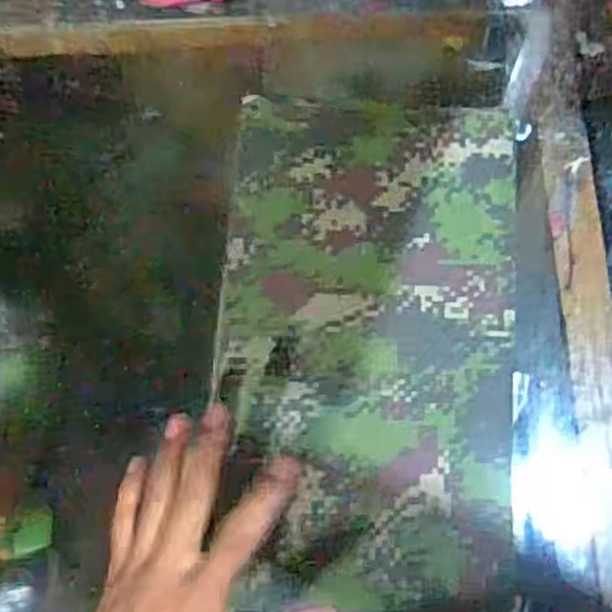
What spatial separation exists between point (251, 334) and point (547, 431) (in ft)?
0.716

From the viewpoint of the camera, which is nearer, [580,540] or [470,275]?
[580,540]

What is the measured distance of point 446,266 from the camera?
0.552 meters

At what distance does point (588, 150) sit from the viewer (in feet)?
1.918

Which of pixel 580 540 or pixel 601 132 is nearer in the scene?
pixel 580 540

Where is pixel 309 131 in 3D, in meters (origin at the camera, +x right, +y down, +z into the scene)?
(0.006, -0.129, 0.588)

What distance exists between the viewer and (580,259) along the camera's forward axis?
1.843 ft

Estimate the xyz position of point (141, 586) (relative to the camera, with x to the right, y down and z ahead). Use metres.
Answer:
(-0.086, 0.150, 0.400)

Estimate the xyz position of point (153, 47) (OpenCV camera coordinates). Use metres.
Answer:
(-0.122, -0.209, 0.661)

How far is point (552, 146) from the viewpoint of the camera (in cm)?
59.0

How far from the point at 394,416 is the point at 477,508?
0.274 feet

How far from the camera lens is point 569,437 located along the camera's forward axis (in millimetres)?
515

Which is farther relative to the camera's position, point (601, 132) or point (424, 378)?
point (601, 132)

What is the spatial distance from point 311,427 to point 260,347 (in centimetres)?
6.7

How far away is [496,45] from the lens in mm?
626

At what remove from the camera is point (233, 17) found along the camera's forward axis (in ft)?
2.157

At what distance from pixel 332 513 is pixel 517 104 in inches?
13.40

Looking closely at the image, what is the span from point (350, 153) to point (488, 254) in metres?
0.128

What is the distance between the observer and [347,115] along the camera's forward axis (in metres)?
0.593

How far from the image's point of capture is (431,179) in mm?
576

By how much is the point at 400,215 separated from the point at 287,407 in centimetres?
16.6
